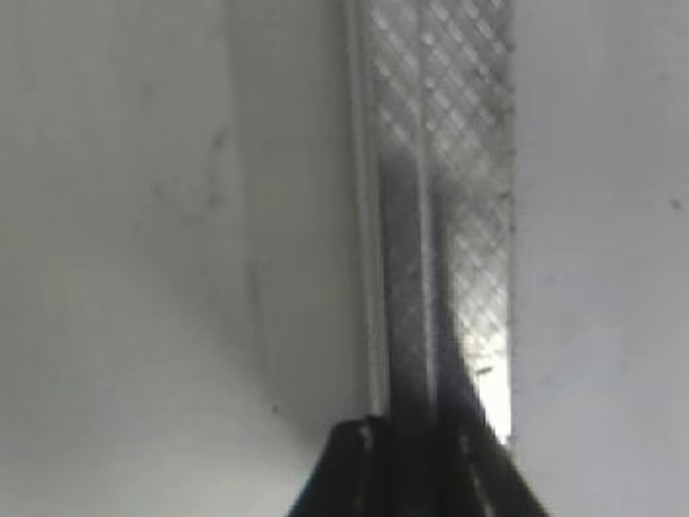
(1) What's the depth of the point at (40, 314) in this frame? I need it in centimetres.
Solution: 11.1 centimeters
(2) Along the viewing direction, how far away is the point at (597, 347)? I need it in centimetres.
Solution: 11.6 centimeters
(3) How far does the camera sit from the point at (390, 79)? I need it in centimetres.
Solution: 10.1 centimeters
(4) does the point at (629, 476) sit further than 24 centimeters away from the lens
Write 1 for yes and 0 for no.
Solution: 0
